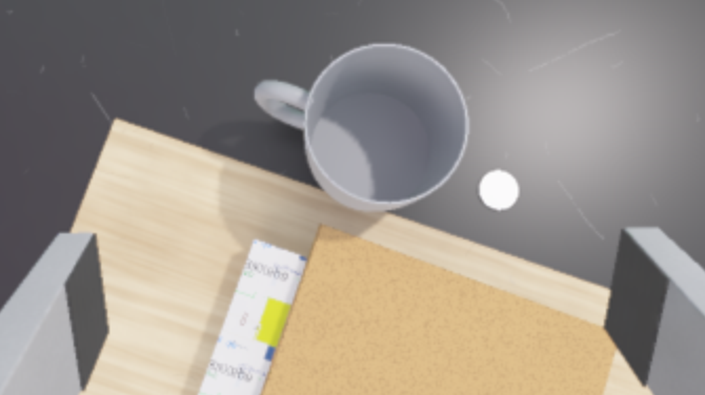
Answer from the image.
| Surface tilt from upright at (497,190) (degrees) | 90 |
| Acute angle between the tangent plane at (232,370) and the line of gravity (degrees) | 90 |
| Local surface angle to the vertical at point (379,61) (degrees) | 1 |
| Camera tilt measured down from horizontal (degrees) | 82 |
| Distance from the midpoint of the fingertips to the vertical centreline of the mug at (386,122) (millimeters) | 88 |
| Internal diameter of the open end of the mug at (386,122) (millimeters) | 82 |
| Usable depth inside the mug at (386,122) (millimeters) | 80 |
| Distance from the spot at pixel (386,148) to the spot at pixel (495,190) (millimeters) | 75 |
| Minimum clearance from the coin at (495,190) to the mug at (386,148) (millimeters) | 36 |
